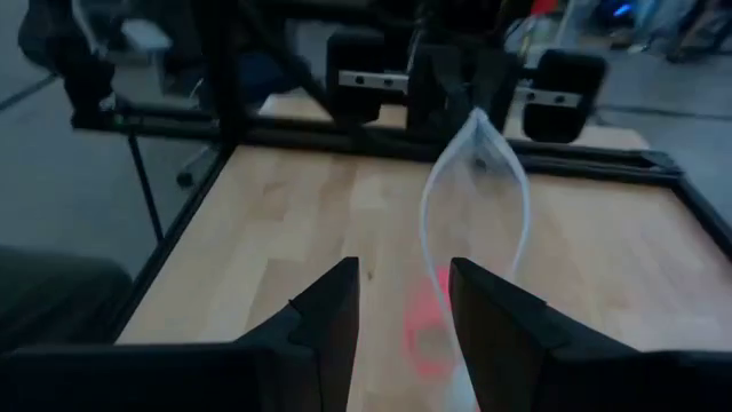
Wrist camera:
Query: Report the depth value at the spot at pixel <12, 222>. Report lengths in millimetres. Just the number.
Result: 1422
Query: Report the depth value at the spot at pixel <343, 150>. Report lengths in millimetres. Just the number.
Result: 623
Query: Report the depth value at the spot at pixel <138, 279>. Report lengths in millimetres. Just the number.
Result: 412
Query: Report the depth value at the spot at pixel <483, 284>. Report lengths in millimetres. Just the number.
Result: 84
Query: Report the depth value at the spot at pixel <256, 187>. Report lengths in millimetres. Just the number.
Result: 546
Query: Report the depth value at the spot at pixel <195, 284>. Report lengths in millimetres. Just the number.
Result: 414
